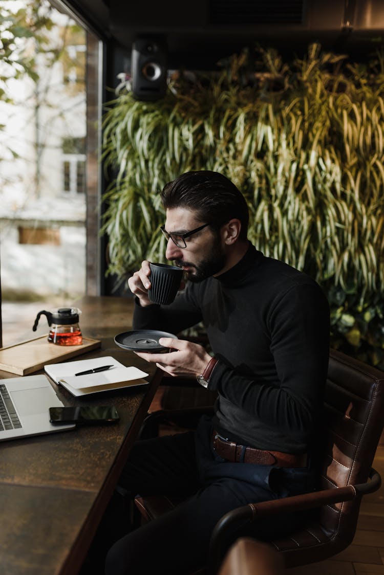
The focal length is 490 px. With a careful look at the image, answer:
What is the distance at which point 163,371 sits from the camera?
1590mm

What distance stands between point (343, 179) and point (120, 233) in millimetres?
1356

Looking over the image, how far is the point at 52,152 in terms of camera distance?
9.34ft

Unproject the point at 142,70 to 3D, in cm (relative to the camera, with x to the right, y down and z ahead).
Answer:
(-28, -124, 280)

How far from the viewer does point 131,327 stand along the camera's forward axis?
6.96 feet

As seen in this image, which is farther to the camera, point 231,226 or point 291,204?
point 291,204

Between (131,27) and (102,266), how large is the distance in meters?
1.49

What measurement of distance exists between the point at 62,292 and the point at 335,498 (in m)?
2.44

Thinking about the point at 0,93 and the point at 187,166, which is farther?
the point at 187,166

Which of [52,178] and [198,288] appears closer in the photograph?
[198,288]

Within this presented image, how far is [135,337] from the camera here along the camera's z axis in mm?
1503

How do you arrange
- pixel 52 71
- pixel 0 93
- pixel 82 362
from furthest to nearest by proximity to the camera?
pixel 52 71 > pixel 0 93 > pixel 82 362

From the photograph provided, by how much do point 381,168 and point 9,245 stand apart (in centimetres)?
205

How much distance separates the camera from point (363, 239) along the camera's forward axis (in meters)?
2.84

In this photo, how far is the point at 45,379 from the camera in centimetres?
139

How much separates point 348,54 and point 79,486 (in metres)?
3.13

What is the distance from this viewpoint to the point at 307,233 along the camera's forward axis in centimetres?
279

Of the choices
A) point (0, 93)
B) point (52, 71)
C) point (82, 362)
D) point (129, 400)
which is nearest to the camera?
point (129, 400)

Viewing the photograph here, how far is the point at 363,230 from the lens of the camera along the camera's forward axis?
280cm

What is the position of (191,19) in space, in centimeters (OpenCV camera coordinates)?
(0, -155, 283)

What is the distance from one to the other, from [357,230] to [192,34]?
1.50m

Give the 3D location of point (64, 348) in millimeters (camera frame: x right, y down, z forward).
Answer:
(-434, 208, 1670)

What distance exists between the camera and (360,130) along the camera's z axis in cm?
276
